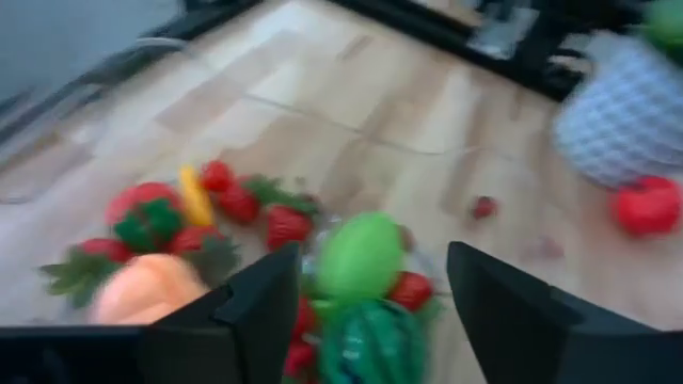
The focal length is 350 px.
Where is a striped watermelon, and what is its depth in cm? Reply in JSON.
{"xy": [374, 348], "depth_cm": 16.7}
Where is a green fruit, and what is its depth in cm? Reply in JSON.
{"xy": [361, 254], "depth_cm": 21.6}
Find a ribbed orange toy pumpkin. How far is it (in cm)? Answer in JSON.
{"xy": [155, 286], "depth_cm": 17.7}
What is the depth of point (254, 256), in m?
0.247
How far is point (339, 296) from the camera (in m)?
0.208
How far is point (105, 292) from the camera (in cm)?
17.4
